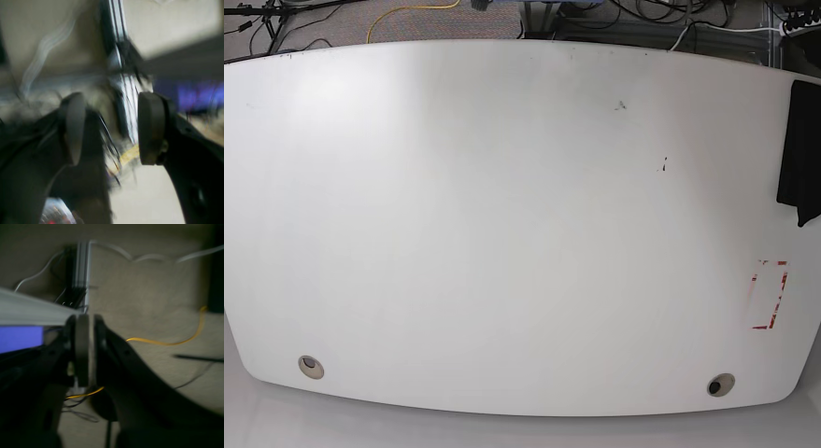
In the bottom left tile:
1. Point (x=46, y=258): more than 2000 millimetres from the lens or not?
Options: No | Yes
No
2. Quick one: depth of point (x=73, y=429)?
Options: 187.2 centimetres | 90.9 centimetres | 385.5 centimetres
90.9 centimetres
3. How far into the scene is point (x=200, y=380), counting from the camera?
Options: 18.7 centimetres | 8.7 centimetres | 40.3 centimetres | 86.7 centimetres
86.7 centimetres
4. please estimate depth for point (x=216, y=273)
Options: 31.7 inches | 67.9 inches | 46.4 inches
31.7 inches
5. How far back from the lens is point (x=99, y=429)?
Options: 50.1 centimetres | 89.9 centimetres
89.9 centimetres
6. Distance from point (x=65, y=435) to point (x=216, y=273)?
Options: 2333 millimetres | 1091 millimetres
1091 millimetres
